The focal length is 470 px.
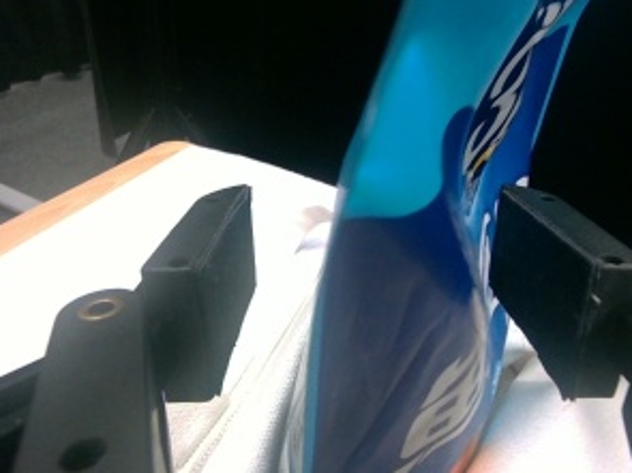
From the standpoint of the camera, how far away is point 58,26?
7.016 ft

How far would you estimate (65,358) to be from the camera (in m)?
0.065

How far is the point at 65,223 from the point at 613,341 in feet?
1.287

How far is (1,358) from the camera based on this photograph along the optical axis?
10.72 inches

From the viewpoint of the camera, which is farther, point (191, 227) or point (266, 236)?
point (266, 236)

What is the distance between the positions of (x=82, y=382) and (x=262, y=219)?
1.111ft

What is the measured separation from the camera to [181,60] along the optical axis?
141.4 centimetres

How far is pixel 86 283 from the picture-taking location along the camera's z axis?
32.6 centimetres

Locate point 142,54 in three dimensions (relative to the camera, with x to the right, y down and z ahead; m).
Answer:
(-0.480, -0.506, 1.315)

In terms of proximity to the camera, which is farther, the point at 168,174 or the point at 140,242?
the point at 168,174

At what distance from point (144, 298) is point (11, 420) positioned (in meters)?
0.024

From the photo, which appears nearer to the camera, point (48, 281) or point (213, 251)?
point (213, 251)

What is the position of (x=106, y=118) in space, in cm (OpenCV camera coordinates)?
(-58.6, -33.0, 133.4)

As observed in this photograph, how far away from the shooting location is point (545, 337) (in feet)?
0.278

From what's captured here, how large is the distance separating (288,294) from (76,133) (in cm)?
182.0

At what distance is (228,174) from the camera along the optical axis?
45.6 centimetres

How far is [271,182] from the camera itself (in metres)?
0.445

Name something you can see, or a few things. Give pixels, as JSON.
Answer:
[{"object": "pouch", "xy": [427, 242]}]
